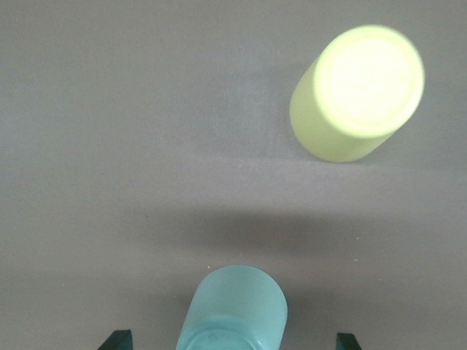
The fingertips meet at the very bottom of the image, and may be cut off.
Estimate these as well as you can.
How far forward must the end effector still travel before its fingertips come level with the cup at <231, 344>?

25 millimetres.

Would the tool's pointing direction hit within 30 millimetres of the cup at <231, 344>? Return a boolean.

True

